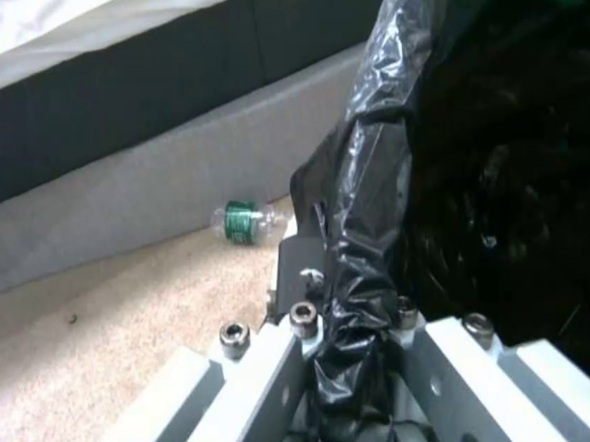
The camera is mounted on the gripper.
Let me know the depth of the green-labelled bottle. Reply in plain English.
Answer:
That's 61.7 cm.
